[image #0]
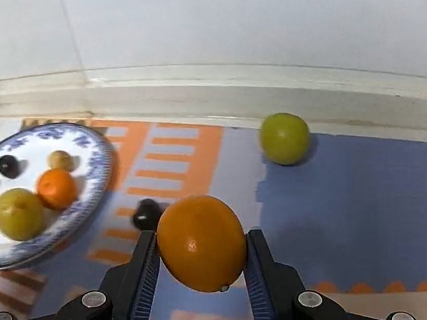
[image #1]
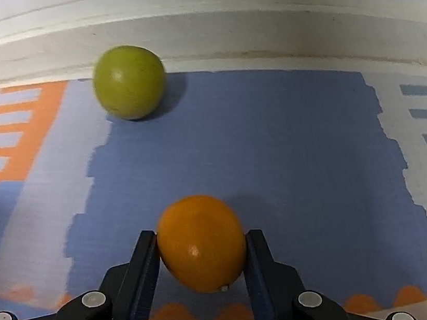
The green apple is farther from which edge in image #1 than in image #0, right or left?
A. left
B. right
B
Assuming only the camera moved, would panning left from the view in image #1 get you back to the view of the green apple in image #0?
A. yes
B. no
A
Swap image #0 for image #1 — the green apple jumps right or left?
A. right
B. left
B
